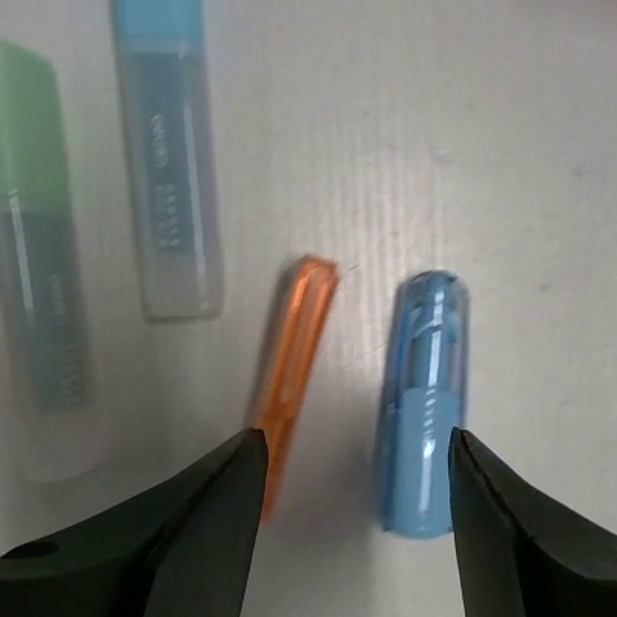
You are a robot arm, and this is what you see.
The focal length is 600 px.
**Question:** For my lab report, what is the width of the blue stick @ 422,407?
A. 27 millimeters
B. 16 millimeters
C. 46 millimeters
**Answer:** A

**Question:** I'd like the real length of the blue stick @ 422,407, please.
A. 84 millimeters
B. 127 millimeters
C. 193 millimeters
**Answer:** A

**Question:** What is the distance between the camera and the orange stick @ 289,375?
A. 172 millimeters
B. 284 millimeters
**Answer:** A

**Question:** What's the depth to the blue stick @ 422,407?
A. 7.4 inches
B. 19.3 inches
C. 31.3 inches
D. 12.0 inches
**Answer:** A

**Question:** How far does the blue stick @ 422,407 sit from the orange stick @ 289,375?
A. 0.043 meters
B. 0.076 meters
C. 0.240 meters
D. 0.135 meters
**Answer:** A

